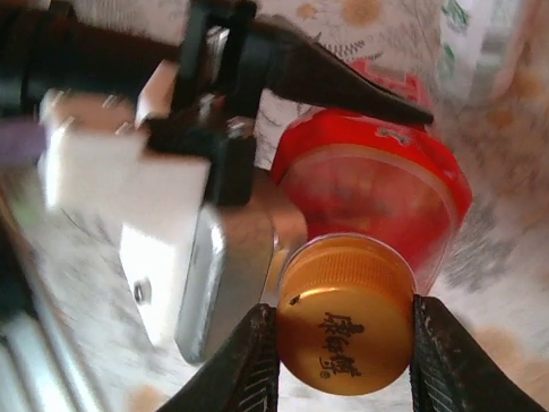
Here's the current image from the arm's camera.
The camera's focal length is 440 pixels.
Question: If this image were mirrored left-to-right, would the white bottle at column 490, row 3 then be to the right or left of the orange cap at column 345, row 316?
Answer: Left.

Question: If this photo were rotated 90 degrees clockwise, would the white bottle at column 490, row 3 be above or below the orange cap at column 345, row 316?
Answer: Below.

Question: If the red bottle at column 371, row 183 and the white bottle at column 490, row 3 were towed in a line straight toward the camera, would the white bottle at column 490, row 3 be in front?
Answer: No.

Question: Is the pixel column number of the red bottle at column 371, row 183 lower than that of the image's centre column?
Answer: No.

